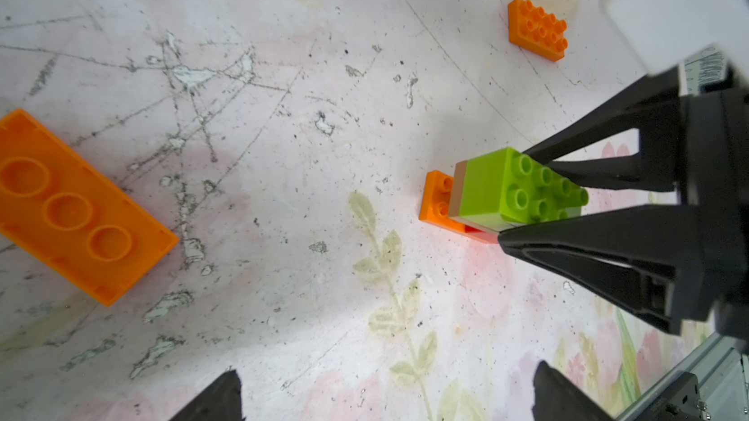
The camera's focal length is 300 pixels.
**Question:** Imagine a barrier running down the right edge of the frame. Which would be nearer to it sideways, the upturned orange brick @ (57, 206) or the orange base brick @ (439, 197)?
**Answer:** The orange base brick.

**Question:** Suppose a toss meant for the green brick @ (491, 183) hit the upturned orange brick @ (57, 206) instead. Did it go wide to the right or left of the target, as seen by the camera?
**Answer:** Left.

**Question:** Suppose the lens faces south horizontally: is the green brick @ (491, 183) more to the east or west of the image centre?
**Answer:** West.

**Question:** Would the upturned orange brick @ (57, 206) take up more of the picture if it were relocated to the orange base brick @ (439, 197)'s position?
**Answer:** No.

